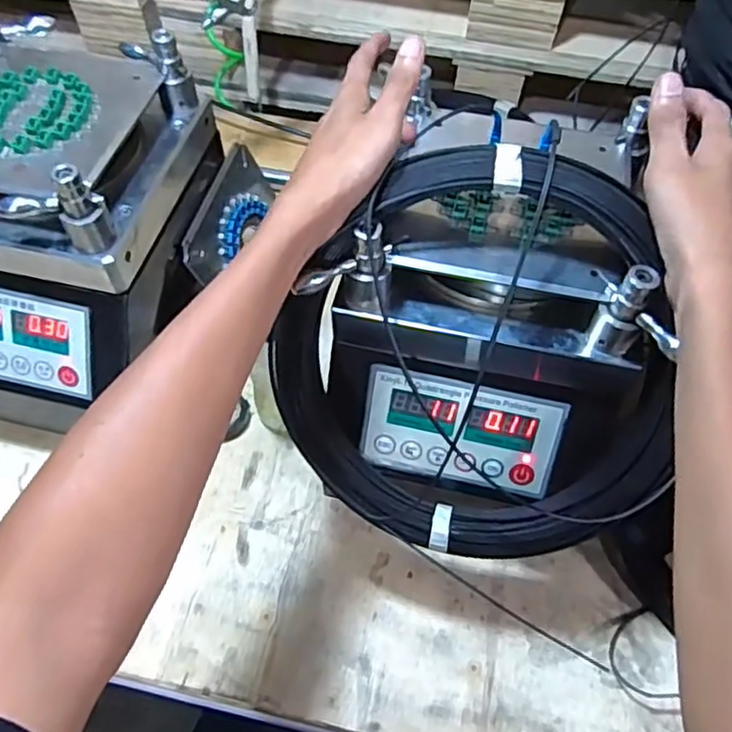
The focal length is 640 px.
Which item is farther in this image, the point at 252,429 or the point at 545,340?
the point at 252,429

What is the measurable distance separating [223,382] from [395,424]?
0.207 metres

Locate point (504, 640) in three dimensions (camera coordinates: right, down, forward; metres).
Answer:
(0.122, 0.242, 0.568)

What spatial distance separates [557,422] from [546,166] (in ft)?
0.630

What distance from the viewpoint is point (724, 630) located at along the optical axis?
306 millimetres

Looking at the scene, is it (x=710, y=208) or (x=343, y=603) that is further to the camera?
(x=343, y=603)

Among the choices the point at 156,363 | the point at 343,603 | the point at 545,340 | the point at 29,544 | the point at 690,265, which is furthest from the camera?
the point at 343,603

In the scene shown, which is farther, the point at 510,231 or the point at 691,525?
the point at 510,231

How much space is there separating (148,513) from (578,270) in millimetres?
308

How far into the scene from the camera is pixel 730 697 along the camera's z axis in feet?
0.973

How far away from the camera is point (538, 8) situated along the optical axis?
2.758ft

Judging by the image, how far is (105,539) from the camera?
0.287 metres

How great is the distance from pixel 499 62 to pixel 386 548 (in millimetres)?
697

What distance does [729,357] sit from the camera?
341mm

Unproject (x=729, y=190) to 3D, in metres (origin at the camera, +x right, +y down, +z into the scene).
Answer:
(0.213, -0.103, 0.378)

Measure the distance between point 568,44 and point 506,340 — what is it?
0.637m

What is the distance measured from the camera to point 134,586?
295mm

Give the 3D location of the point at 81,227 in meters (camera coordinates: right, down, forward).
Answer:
(-0.212, -0.103, 0.480)

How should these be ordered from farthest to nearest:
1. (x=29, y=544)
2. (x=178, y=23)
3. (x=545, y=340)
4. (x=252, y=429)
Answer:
1. (x=178, y=23)
2. (x=252, y=429)
3. (x=545, y=340)
4. (x=29, y=544)

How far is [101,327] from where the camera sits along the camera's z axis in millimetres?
540

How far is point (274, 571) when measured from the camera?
599 mm

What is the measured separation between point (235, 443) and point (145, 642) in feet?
0.655

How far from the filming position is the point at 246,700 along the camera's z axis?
1.780 feet
